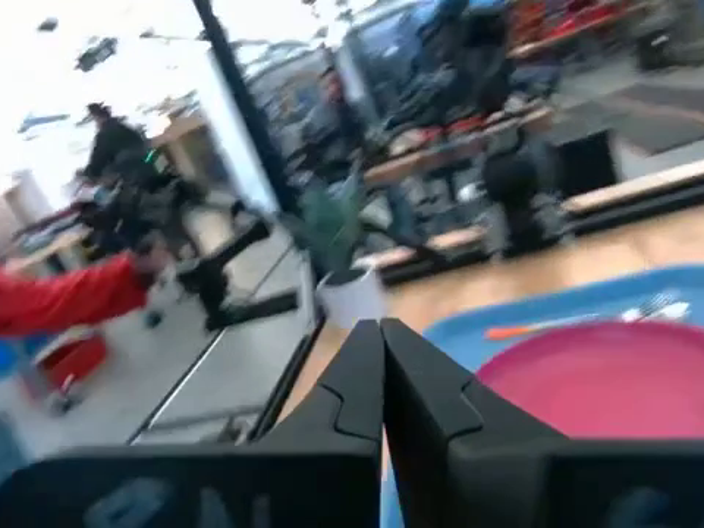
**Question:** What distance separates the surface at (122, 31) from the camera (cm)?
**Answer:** 394.5 centimeters

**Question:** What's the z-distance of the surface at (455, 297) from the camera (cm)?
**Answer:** 71.6 centimeters

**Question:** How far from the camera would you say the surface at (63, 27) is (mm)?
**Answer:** 3815 millimeters

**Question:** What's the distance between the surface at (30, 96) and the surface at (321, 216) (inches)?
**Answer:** 173.5 inches

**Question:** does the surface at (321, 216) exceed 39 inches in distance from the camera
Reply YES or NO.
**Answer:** NO

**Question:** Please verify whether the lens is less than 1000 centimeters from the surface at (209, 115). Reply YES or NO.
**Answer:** YES

